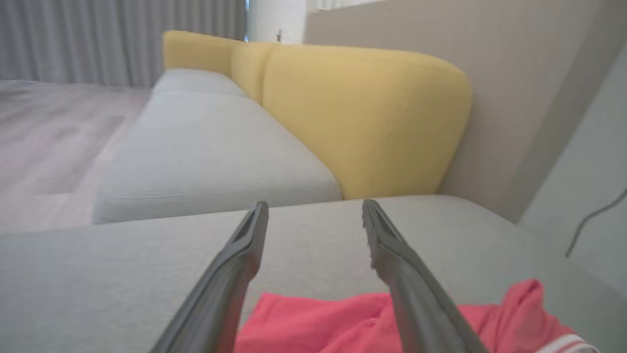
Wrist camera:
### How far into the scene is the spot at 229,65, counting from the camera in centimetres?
Around 243.7 centimetres

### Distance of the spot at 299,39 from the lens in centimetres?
Around 169.4 centimetres

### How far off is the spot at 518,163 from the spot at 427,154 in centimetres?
Around 22.7 centimetres

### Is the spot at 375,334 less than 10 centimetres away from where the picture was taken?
No

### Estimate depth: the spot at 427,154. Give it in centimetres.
Around 65.0 centimetres

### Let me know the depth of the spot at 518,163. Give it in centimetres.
Around 60.1 centimetres

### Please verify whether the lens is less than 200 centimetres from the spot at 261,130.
Yes

